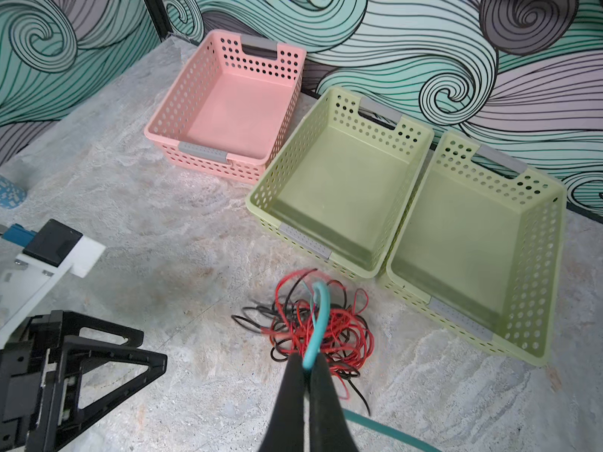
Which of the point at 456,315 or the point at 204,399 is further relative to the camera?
the point at 204,399

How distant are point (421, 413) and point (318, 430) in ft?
1.219

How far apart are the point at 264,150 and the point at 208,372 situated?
367mm

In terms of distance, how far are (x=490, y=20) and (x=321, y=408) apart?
54.1cm

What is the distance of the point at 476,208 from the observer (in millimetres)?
472

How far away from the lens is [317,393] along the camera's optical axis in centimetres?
7.3

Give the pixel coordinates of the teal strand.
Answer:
[317,332]

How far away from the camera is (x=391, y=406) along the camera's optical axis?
34.3cm

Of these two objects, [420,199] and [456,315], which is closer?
[456,315]

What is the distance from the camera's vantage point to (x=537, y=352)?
1.004 ft

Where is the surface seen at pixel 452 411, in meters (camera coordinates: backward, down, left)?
(-0.343, 0.236, -0.205)

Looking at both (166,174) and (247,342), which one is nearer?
(247,342)

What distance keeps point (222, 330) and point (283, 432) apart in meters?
0.346

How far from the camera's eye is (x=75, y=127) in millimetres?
519

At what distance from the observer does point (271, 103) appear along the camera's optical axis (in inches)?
22.16

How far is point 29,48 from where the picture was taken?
488 mm

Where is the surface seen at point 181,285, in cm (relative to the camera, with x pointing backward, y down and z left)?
(-39.9, 8.6, 18.6)

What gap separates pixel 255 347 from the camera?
36.6 centimetres
